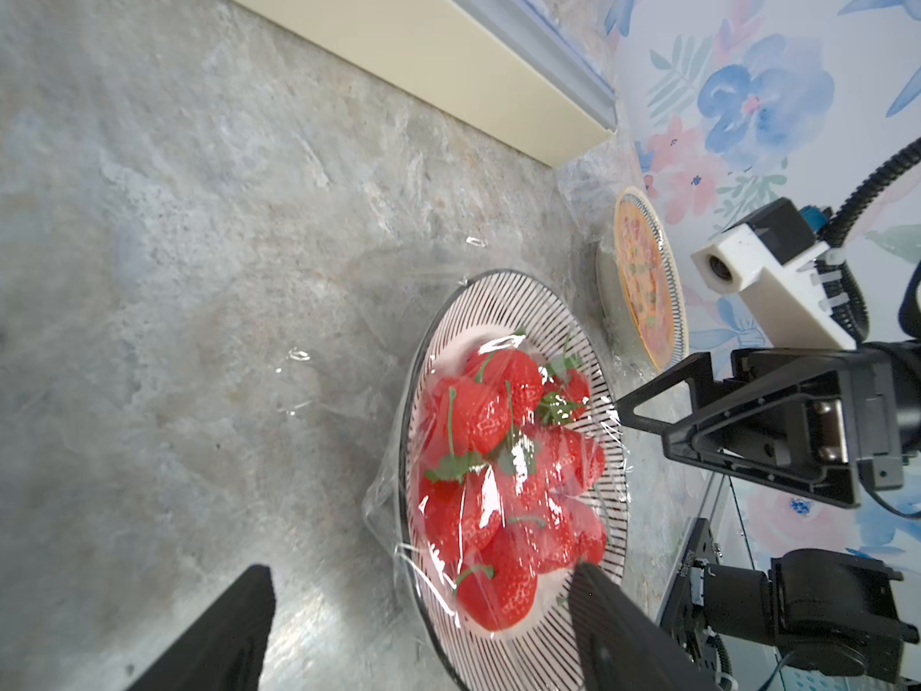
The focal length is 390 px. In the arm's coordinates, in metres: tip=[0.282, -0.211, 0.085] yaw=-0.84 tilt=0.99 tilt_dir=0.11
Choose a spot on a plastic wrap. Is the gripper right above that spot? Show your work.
Plastic wrap: pixel (497, 497)
Going straight down, the gripper lands at: (295, 541)
Offset right in the picture ~ 0.082 m
Offset up in the picture ~ 0.012 m
Picture right, in the arm's axes = (cos(yaw), sin(yaw)) = (cos(-0.84), sin(-0.84)) = (0.667, -0.745)
Picture up, in the arm's axes = (-sin(yaw), cos(yaw)) = (0.745, 0.667)
Move = offset right * picture right + offset up * picture up = 0.082 * (0.667, -0.745) + 0.012 * (0.745, 0.667) = (0.064, -0.053) m
Goal = tip + move = (0.282, -0.211) + (0.064, -0.053) = (0.346, -0.264) m
Distance to move = sqrt(0.064**2 + (-0.053)**2) = 0.083 m
Lined up (within 0.02 m)? 0.083 >= 0.02, so no
